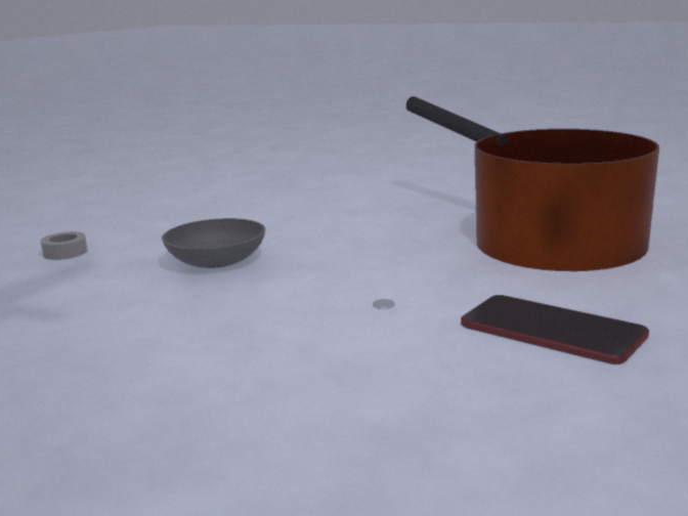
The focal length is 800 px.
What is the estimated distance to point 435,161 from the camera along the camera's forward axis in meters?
1.365

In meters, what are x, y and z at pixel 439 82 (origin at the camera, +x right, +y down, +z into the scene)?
(0.285, -0.521, 2.380)

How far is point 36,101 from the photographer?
233.6cm

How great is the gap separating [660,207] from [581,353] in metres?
0.477

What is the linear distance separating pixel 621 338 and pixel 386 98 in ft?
5.006

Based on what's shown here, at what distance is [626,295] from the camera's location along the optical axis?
76.6 centimetres

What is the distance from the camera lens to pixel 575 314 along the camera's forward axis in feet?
2.323

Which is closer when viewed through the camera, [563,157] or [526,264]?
[526,264]

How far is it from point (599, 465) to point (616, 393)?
0.322 ft

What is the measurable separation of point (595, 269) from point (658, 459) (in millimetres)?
351

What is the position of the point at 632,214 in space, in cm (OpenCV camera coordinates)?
(30.0, -4.5, 82.6)

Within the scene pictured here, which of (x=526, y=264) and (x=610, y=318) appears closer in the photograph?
(x=610, y=318)

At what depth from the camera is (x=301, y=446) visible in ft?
1.787

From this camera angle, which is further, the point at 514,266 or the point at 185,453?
the point at 514,266

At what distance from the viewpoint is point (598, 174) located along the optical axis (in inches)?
31.35

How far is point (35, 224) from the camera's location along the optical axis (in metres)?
1.102

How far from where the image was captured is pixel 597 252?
32.53 inches
